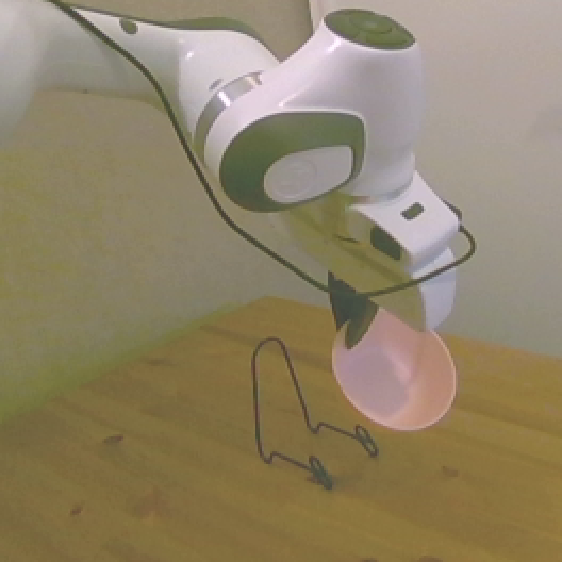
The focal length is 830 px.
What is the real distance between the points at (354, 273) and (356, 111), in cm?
19.2
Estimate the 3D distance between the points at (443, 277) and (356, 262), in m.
0.087
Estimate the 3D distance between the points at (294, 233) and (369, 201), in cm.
14.1
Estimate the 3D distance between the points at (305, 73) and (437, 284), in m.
0.213
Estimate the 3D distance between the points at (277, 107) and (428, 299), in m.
0.213
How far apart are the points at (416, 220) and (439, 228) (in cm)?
2.0
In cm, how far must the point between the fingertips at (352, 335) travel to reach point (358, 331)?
2.1
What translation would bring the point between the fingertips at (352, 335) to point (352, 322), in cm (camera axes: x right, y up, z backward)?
0.2, 1.7, 3.2
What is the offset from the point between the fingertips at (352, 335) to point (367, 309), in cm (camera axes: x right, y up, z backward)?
1.6, 3.0, 3.9
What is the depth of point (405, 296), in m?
0.712
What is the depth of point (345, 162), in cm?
60.9
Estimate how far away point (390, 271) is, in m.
0.715
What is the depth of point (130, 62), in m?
0.613
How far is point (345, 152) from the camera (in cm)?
60.3
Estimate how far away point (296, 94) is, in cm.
58.5
